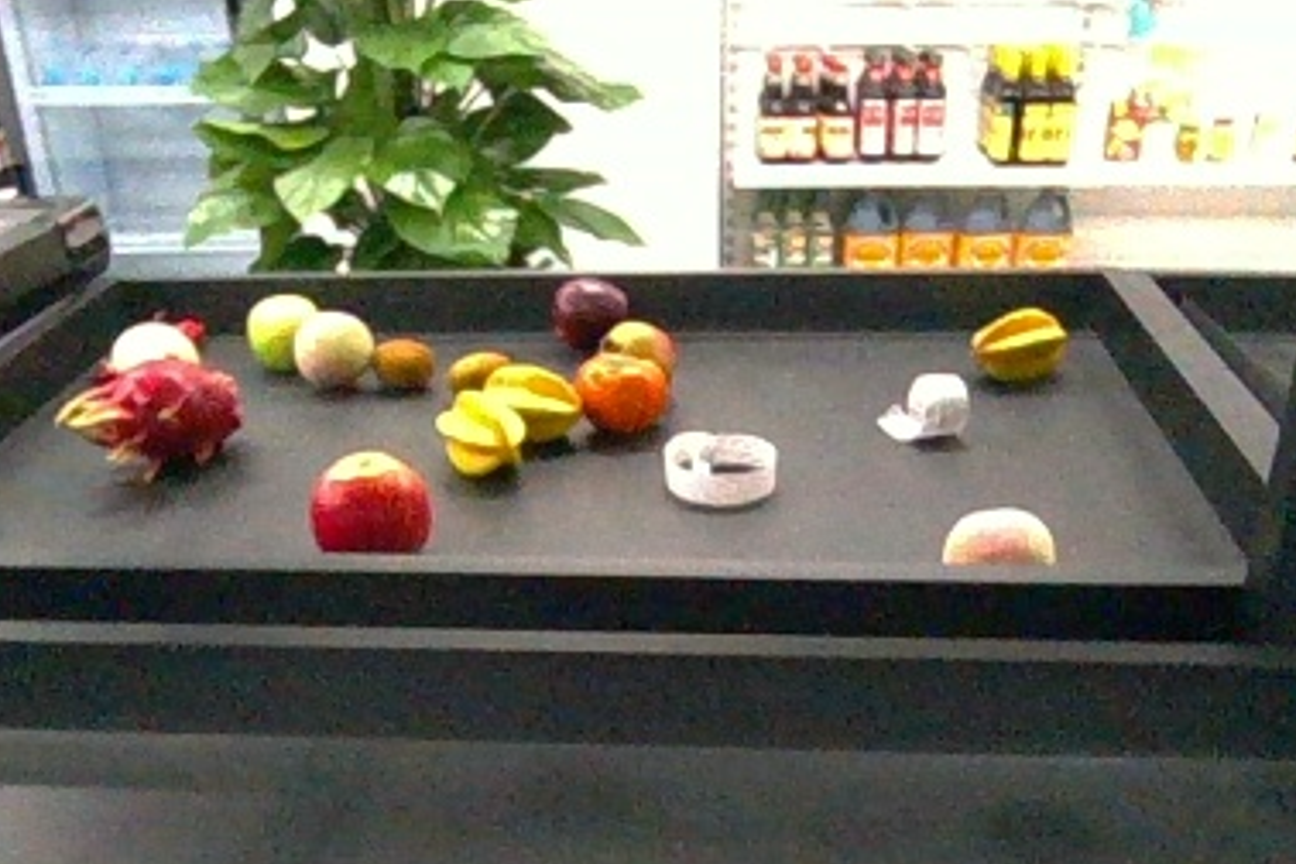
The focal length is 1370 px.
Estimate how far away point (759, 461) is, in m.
1.154
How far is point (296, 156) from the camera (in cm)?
223.1
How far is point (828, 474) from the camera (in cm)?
118.2
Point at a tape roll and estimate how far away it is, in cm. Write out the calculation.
Location: (718, 468)
Opposite edges: (665, 467), (775, 475)
Size in the image = sqrt((775 - 665)^2 + (475 - 467)^2) = 110 px
Real size: about 9.3 cm
Distance from the camera = focal length * real size / size in the image = 1370 * 9.3 / 110 = 115.8 cm
